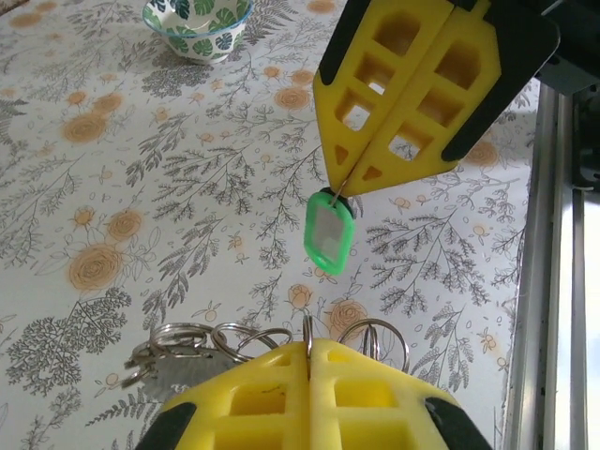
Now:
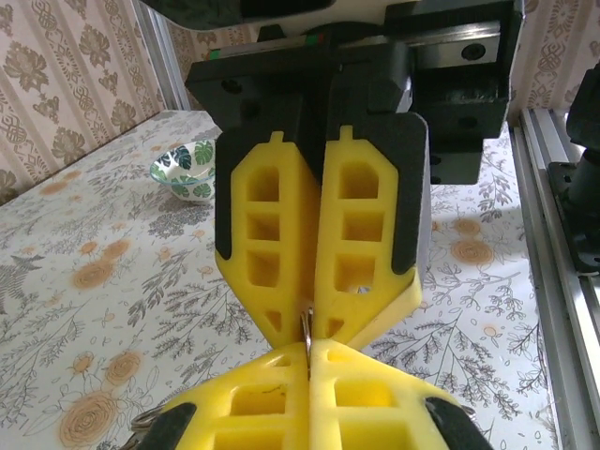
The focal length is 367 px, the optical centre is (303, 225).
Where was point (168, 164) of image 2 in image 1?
[163, 9]
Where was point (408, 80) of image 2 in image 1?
out of view
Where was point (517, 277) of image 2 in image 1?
[516, 183]
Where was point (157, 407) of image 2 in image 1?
[160, 265]
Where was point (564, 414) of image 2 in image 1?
[524, 306]
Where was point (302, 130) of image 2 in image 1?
moved
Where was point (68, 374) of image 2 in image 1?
[71, 225]
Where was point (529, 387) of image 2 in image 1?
[502, 282]
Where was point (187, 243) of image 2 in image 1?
[185, 106]
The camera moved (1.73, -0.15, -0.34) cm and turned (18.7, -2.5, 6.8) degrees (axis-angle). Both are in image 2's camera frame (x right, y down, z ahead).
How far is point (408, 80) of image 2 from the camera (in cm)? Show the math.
In image 1: out of view, so can't triangulate
Depth by eye ≈ 9.6 cm
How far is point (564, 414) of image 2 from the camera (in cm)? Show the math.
In image 1: (524, 306)
Lens distortion: small
Without the rotation = (524, 306) rotated by (-18.7, 2.5, -6.8) degrees = (594, 417)
Parallax in x = 594 - 564 = 30 px
Pixels from centre = 594 - 303 = 291 px
Depth = (focal length * move right - pixels from centre * move ahead) / parallax = (367 * 1.73 - 291 * (-0.34)) / 30 = (634.91 - (-98.94)) / 30 = 733.85 / 30 = 24.5 cm
